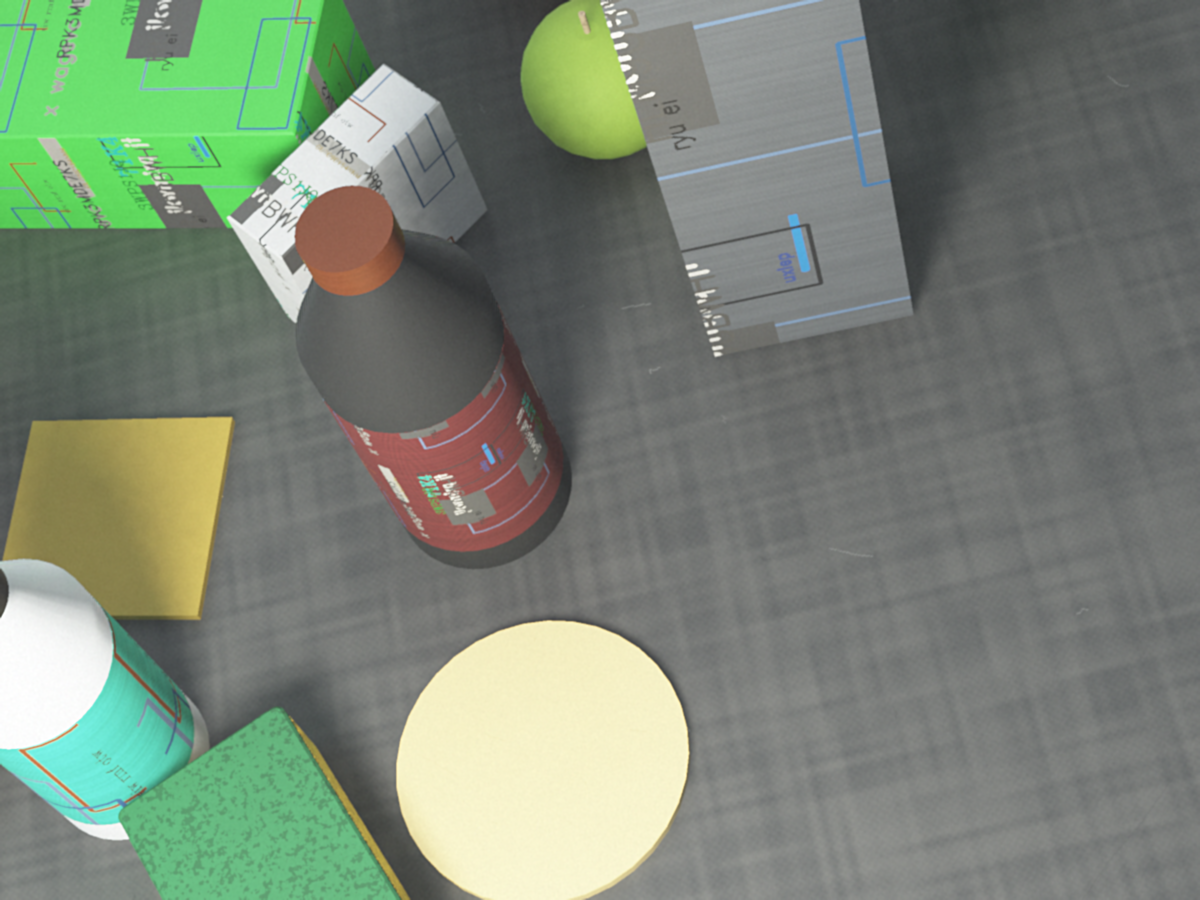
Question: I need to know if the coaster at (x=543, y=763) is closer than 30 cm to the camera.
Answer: no

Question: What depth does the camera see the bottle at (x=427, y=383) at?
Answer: 73.1 cm

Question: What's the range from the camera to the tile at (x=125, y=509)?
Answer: 87.3 cm

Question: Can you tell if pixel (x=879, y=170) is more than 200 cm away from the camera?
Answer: no

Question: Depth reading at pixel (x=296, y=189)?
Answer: 84.0 cm

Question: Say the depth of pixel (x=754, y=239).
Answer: 79.4 cm

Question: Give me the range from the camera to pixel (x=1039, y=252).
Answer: 85.0 cm

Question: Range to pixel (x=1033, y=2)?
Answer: 90.0 cm

